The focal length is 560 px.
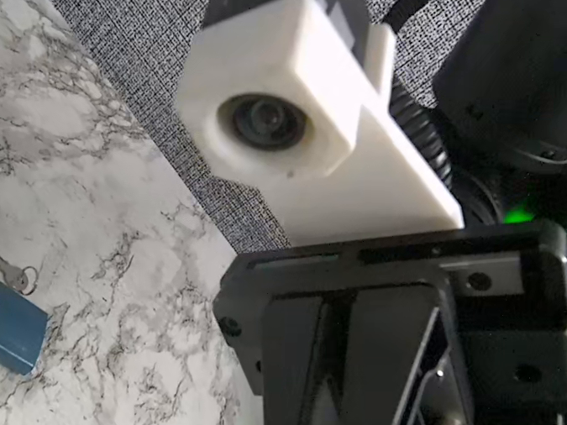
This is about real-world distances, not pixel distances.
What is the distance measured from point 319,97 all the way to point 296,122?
0.01m

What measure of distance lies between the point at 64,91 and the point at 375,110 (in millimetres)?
478

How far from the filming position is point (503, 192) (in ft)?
0.76

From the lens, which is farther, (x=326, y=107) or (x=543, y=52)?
(x=543, y=52)

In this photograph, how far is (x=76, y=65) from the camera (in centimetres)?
59.1

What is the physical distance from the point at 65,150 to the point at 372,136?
16.15 inches

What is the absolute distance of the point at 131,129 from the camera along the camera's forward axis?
2.028ft

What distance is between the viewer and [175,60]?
69.5 centimetres

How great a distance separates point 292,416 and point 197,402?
341 millimetres

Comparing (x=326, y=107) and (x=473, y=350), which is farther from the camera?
(x=473, y=350)

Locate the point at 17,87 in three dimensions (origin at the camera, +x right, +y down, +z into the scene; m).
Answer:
(-0.235, -0.101, 0.475)

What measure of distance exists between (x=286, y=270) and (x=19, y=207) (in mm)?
297

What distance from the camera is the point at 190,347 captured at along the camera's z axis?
49.1 cm

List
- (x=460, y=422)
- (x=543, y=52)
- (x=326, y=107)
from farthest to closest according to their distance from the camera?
(x=543, y=52)
(x=460, y=422)
(x=326, y=107)

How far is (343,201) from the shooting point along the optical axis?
162 mm

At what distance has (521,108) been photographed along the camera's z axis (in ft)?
0.66

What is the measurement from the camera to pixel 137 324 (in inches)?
17.38

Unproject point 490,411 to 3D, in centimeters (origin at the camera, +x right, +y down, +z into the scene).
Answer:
(5.8, 5.4, 16.8)

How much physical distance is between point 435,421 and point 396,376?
1.33 inches

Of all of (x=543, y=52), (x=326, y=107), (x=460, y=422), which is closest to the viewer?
(x=326, y=107)

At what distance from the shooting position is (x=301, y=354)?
0.490 ft

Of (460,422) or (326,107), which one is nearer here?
(326,107)

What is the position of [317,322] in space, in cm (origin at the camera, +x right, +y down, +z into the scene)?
(0.8, 2.9, 15.5)
